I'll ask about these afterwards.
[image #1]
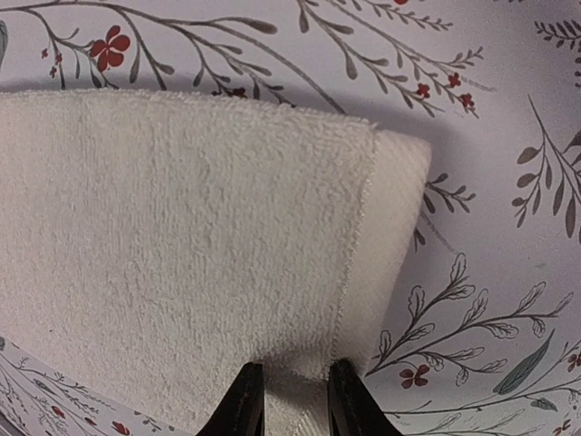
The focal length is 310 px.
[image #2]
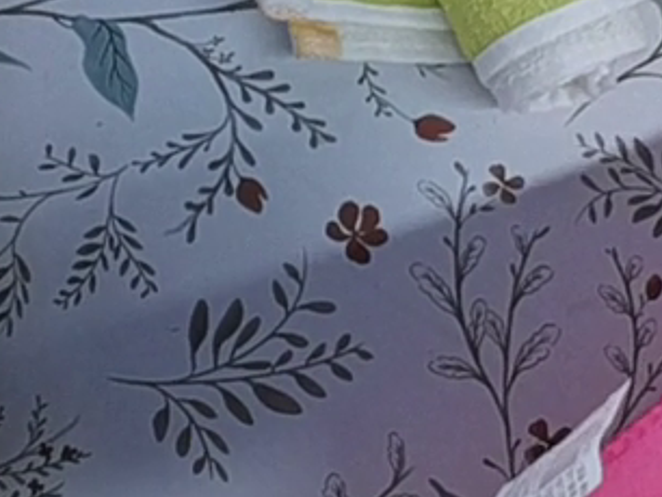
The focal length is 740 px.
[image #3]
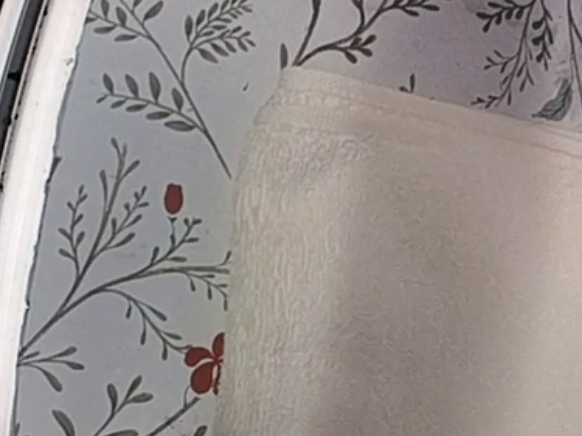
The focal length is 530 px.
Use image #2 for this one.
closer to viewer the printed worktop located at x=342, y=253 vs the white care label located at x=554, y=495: white care label
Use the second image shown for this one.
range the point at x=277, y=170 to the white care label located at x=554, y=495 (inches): 5.1
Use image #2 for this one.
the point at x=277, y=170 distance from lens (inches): 8.2
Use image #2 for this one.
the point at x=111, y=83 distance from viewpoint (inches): 8.3
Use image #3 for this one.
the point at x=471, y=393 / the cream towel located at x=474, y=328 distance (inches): 0.8
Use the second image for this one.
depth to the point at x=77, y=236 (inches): 7.8
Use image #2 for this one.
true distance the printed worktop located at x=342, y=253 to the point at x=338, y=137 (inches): 1.4
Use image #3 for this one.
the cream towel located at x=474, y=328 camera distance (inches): 6.4
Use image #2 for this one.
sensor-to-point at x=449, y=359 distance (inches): 7.8
